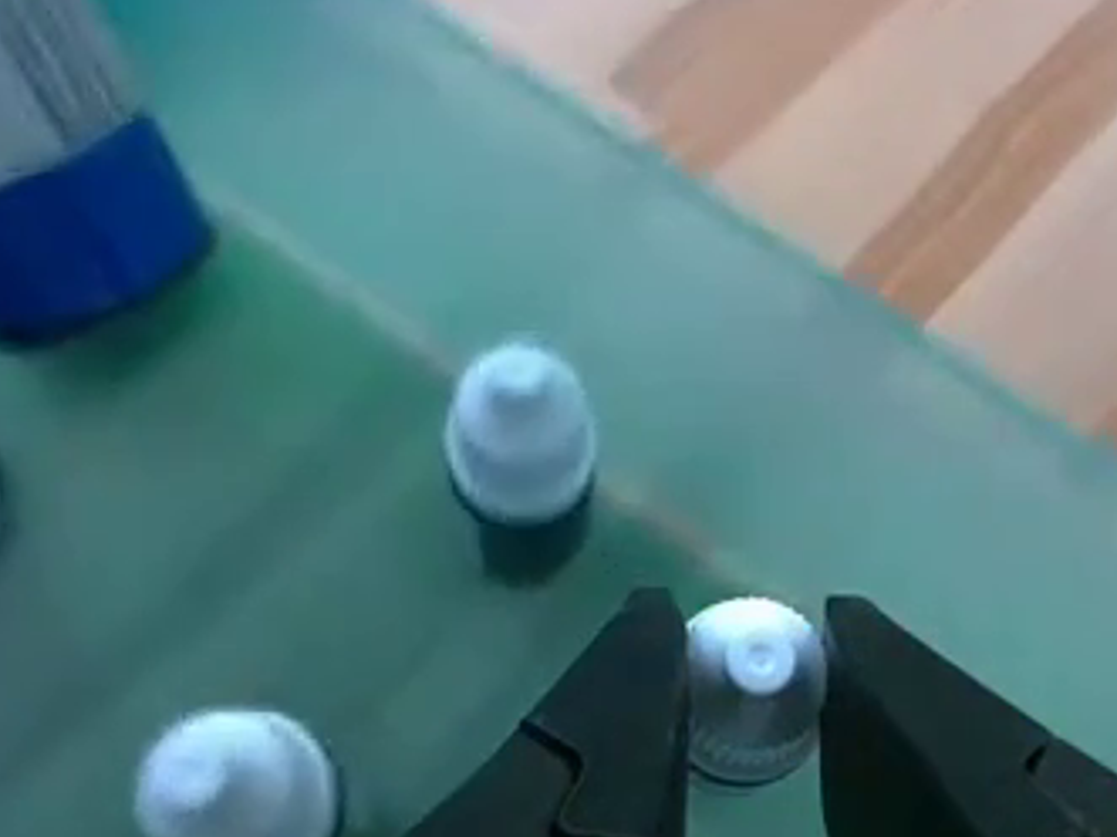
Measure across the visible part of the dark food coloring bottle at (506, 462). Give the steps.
True size ≈ 1.7 cm
Edges: (447, 462), (592, 462)
Apparent size = 592 − 447 = 145 px
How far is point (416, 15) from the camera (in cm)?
19.0
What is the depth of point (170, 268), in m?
0.149
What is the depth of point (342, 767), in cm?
14.5
